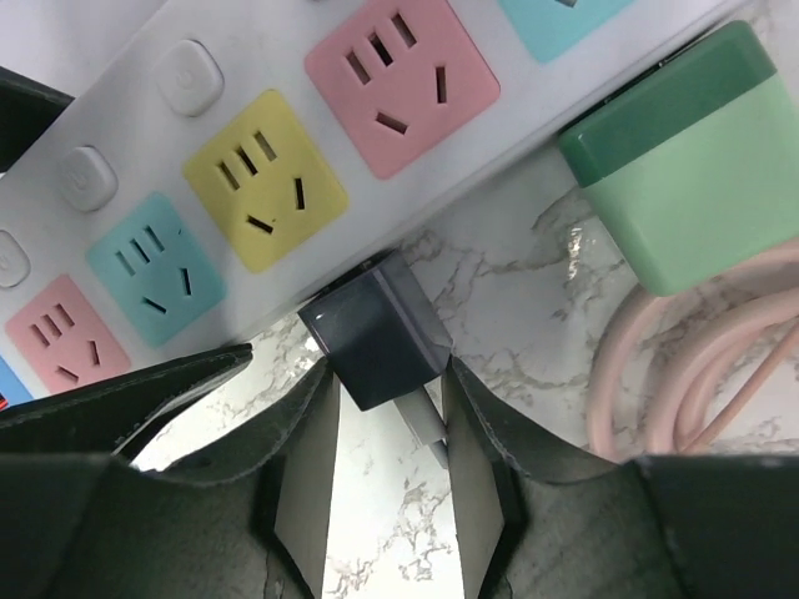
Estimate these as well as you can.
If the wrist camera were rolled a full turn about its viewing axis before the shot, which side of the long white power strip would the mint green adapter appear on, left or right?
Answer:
right
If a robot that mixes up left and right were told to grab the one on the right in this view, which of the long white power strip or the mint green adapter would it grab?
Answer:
the long white power strip
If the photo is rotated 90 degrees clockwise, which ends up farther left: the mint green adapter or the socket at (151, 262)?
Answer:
the socket
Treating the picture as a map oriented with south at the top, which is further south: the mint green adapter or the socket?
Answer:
the mint green adapter
